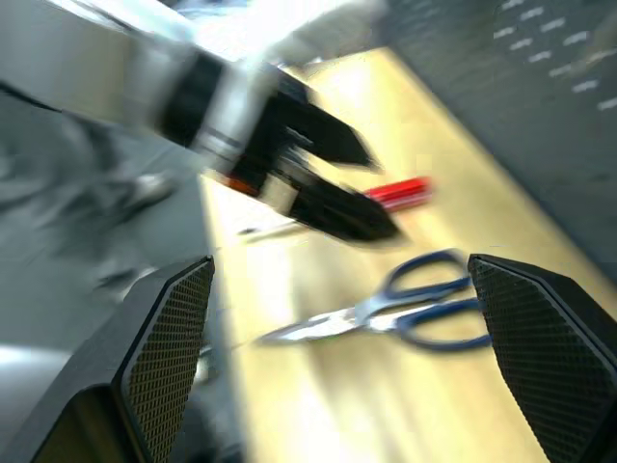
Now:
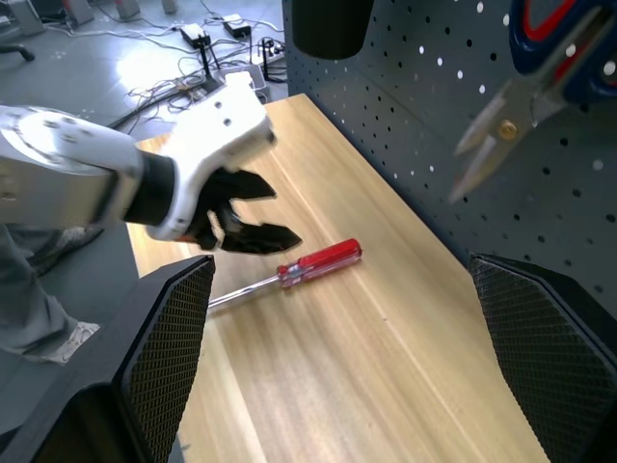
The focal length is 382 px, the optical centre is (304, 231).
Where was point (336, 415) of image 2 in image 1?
[384, 342]
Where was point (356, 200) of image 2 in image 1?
[429, 145]
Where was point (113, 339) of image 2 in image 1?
on the gripper
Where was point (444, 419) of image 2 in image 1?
hidden
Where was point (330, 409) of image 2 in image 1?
[378, 335]
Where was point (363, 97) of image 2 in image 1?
[449, 38]
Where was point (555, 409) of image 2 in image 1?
on the gripper
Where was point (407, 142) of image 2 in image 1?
[493, 80]
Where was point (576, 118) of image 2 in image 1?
out of view
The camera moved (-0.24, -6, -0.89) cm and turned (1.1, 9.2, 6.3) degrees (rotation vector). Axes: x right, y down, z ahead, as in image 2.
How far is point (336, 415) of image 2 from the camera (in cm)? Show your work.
Same point in image 1: (384, 342)
Lens distortion: small
With the camera's turn undone = (384, 342) rotated by (-1.1, -9.2, -6.3) degrees = (334, 341)
Shift in y = 341 - 415 = -74 px
Pixels from centre = 341 - 231 = 110 px
Depth = (focal length * move down - pixels from centre * move ahead) / shift = (382 * (-6) - 110 * (-0.89)) / (-74) = (-2292 - (-97.9)) / (-74) = -2194.1 / (-74) = 29.6 cm
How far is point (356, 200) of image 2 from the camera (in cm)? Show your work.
Same point in image 1: (429, 145)
Lens distortion: small
With the camera's turn undone = (429, 145) rotated by (-1.1, -9.2, -6.3) degrees = (354, 146)
Shift in y = 146 - 200 = -54 px
Pixels from centre = 146 - 231 = -85 px
Depth = (focal length * move down - pixels from centre * move ahead) / shift = (382 * (-6) - (-85) * (-0.89)) / (-54) = (-2292 - 75.65) / (-54) = -2367.65 / (-54) = 43.8 cm
